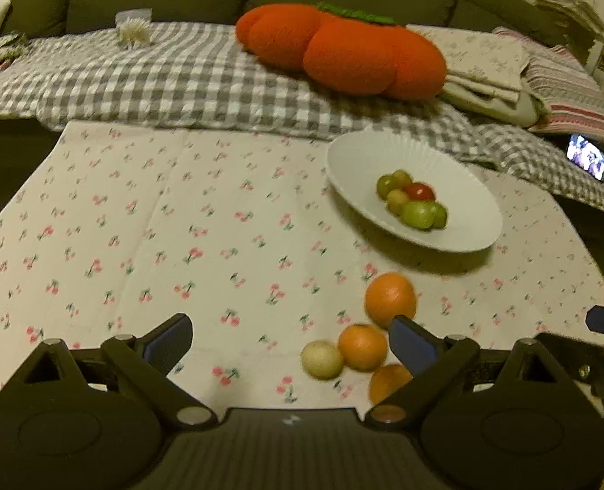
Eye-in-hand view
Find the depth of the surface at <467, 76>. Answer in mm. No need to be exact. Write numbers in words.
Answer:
Five hundred sixty-three millimetres.
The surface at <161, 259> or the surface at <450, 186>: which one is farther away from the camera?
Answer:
The surface at <450, 186>.
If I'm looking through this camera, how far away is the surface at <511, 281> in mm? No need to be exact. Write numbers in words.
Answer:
Three hundred fourteen millimetres.
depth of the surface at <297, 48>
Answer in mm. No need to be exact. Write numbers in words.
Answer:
Three hundred ninety-three millimetres.
